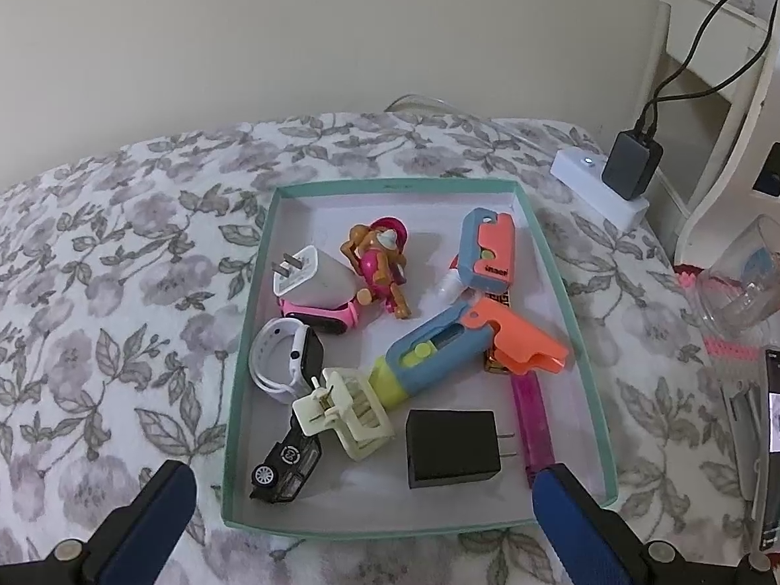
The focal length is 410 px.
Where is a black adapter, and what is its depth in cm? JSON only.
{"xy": [634, 158], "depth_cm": 29.7}
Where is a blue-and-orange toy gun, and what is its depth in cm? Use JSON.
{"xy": [476, 324], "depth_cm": 25.1}
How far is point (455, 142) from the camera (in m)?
0.435
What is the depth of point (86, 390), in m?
0.283
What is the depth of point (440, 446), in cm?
21.8
